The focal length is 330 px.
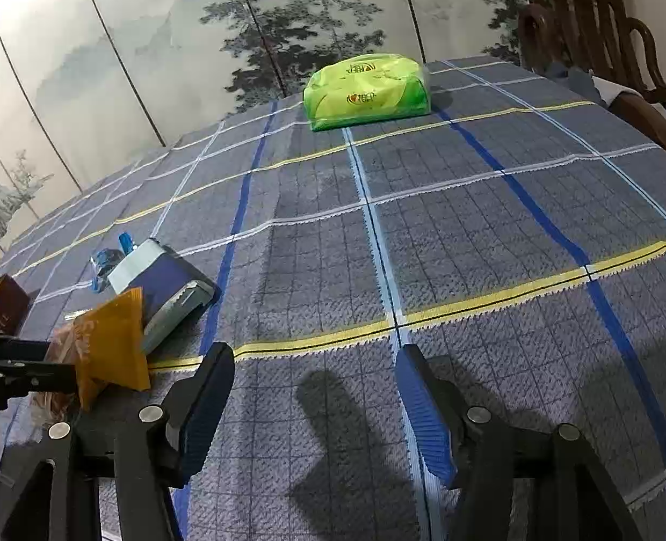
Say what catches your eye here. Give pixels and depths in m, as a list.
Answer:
- painted folding screen (258,7): 0.747 m
- table (500,232): 0.174 m
- green tissue pack (366,93): 0.308 m
- orange packet (113,345): 0.165 m

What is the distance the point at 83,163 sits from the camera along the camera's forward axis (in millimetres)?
1038

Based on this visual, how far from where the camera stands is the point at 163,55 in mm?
814

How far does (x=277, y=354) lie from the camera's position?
0.159 meters

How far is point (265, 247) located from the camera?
22.4cm

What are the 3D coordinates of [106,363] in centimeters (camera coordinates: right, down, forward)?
(-13.4, 5.7, 15.8)

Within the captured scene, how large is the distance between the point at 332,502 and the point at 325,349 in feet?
0.235

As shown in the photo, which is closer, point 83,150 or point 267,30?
point 267,30

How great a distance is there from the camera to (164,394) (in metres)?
0.156

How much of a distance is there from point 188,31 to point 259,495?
1152 millimetres

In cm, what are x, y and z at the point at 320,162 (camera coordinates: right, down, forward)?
(-1.1, -10.0, 29.4)

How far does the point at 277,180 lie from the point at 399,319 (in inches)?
7.52

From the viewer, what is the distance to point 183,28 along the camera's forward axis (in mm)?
760

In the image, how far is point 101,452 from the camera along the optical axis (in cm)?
5.7

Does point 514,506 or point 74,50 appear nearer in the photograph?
point 514,506

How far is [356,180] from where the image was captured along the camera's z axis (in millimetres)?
255

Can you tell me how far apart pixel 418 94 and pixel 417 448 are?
0.316 metres

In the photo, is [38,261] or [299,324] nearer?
[299,324]
